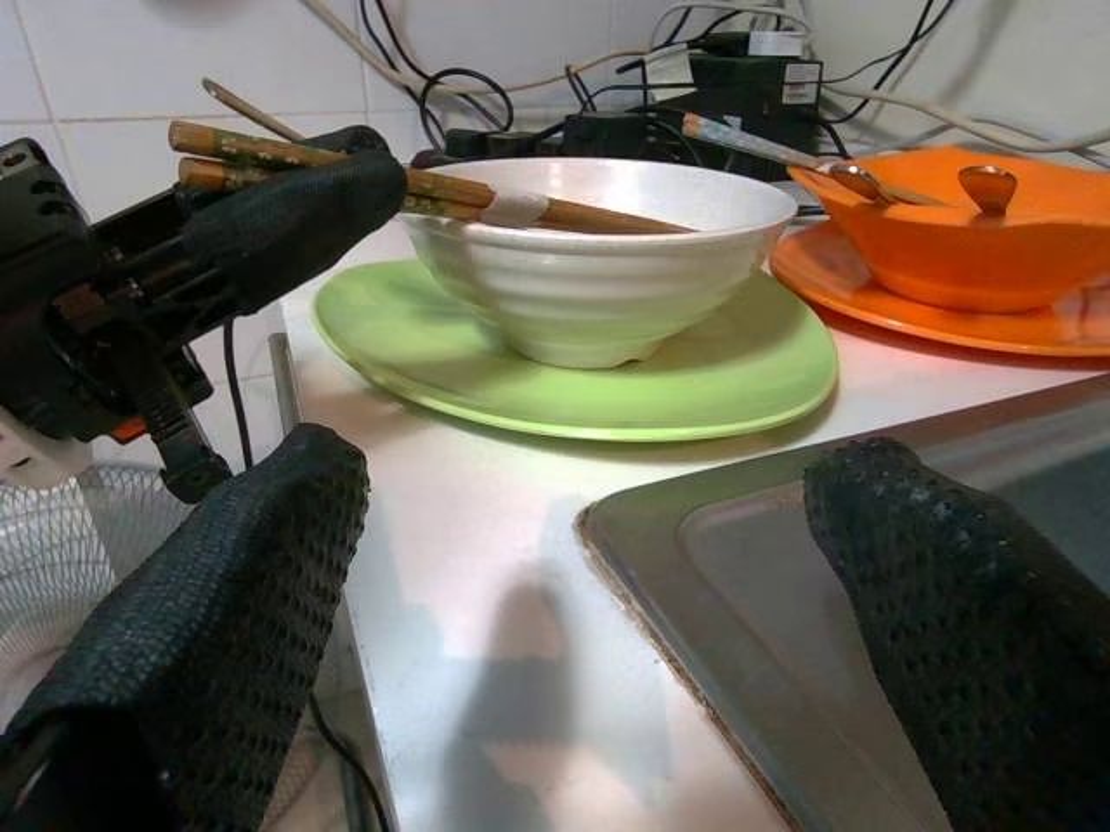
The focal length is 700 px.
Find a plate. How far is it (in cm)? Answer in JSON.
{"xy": [753, 368], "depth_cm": 27.0}
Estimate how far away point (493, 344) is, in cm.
29.2
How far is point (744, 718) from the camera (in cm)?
13.6
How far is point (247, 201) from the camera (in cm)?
16.8
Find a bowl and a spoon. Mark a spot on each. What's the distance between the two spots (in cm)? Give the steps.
Bowl: at (573, 299), depth ≈ 23.2 cm
Spoon: at (989, 182), depth ≈ 25.5 cm
Offset across the image ≈ 16.1 cm
Depth offset = 25.5 - 23.2 = 2.3 cm
Straight-line distance = sqrt(offset across the image^2 + depth offset^2) = sqrt(16.1^2 + 2.3^2) = 16.3 cm
